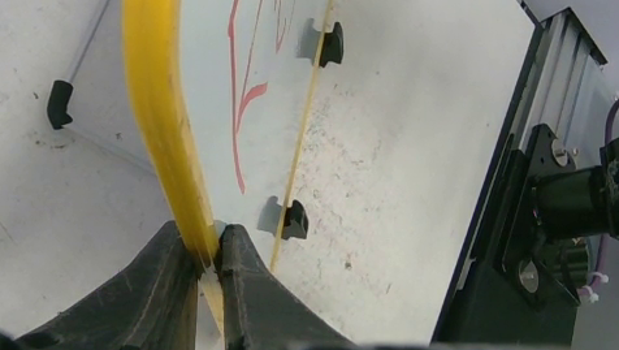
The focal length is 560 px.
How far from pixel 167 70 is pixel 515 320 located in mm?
503

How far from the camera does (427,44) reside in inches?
21.14

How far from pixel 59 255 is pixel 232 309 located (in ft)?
0.709

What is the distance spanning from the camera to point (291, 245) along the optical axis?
0.375 m

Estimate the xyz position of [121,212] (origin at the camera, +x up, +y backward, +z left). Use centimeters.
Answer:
(-2.1, -29.9, 10.3)

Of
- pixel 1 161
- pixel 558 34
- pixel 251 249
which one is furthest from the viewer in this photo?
pixel 558 34

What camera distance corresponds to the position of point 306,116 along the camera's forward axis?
16.11 inches

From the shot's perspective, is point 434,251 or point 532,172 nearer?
point 434,251

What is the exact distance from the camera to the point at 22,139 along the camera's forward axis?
0.270 meters

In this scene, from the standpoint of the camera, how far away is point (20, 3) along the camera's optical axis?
28.4 cm

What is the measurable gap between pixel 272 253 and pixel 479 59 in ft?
1.148

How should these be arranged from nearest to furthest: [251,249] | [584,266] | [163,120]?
1. [163,120]
2. [251,249]
3. [584,266]

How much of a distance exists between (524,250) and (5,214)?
0.446m

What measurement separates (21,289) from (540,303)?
0.453m

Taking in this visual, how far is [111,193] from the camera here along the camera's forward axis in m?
0.296

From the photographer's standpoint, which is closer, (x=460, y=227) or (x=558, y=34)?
(x=460, y=227)

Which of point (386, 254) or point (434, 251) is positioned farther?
point (434, 251)

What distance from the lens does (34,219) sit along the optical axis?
0.266m

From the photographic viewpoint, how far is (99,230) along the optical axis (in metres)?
0.287

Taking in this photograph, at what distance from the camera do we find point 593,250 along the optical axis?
64.8 cm

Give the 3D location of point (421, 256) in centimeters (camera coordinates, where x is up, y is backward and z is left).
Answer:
(-6.5, -46.4, -8.7)

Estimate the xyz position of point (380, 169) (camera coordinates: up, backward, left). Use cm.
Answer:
(0.4, -45.3, -5.3)

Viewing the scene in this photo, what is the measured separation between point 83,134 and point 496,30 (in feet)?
1.584
